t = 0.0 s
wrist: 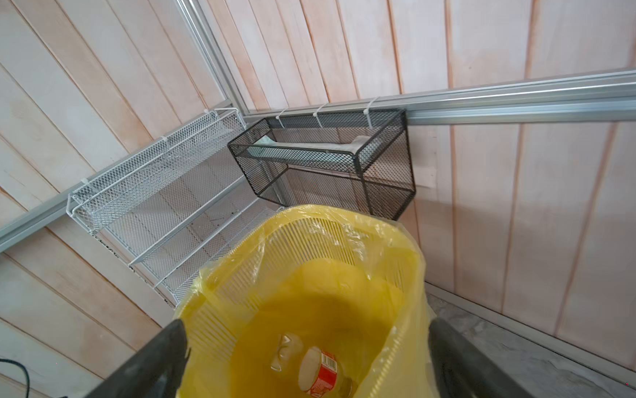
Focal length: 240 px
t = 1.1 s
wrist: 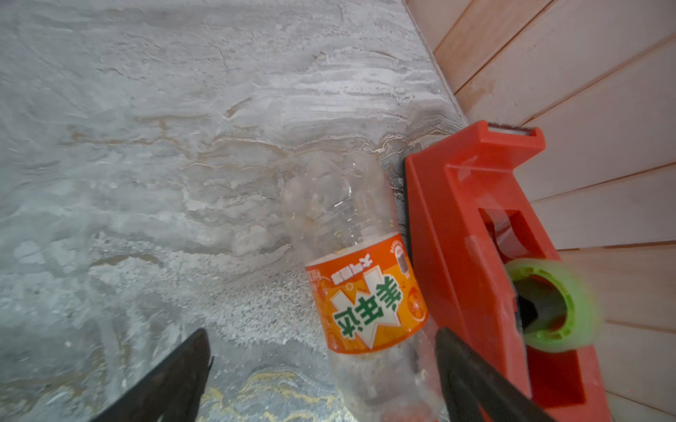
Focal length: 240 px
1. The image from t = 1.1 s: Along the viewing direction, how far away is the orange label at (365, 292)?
The depth is 10.8 centimeters.
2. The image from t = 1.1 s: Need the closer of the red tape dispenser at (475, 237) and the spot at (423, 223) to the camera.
It looks like the red tape dispenser at (475, 237) is nearer.
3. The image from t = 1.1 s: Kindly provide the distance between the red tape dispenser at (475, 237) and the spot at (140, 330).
Around 19.3 centimeters, point to point.
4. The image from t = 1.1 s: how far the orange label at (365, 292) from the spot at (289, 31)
Somewhere around 20.0 centimeters.
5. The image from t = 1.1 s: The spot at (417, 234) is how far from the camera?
16.2 centimeters from the camera.
